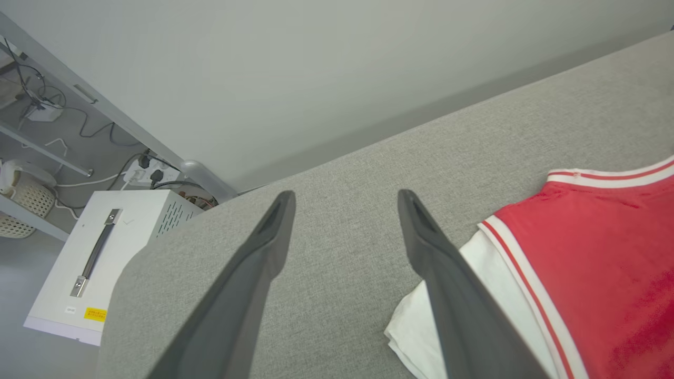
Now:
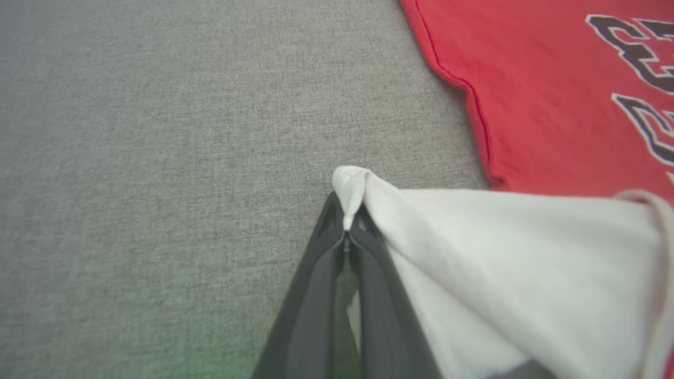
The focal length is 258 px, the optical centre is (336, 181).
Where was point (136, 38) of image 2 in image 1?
out of view
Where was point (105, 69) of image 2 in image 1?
out of view
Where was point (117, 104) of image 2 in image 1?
out of view
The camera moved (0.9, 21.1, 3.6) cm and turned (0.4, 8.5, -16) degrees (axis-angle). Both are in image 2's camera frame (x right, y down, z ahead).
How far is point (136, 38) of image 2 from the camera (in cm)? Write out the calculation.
In image 1: out of view, so can't triangulate
Estimated depth ≈ 13.4 cm
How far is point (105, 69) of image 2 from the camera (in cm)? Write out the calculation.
In image 1: out of view, so can't triangulate
Estimated depth ≈ 12.2 cm
